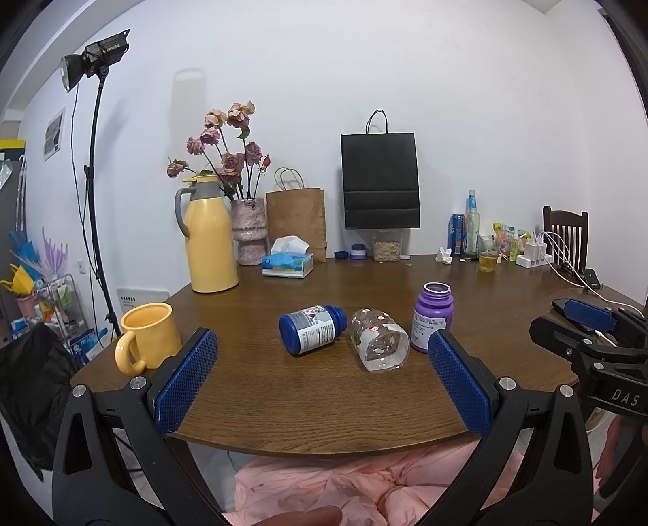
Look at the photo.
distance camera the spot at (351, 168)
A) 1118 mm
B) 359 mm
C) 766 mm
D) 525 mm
C
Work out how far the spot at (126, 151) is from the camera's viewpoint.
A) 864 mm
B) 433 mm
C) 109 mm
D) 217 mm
A
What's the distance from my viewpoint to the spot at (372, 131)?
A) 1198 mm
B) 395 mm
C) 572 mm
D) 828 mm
D
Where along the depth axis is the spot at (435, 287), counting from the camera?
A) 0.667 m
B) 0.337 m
B
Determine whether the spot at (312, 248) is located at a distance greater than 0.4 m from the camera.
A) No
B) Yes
B
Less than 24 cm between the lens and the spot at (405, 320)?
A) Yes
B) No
B
